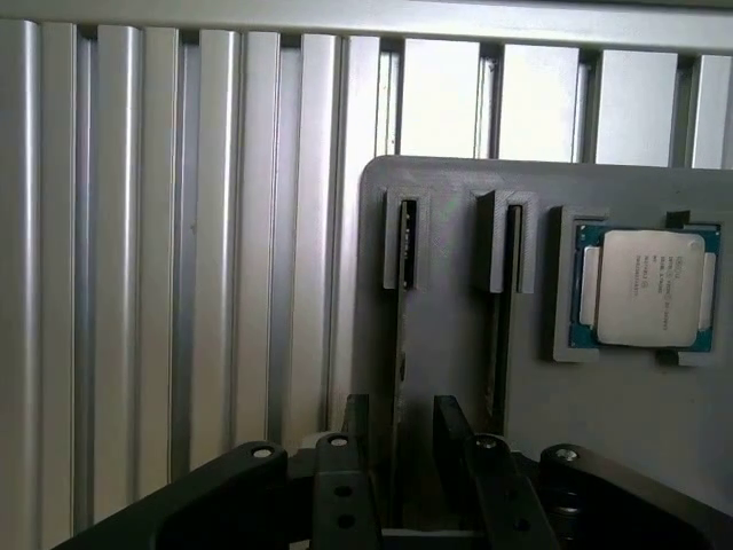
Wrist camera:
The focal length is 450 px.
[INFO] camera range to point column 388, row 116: 181 mm.
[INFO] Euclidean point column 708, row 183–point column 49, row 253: 264 mm.
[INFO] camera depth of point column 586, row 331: 165 mm.
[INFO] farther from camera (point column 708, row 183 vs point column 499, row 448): Point column 708, row 183.
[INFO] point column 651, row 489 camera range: 86 mm.
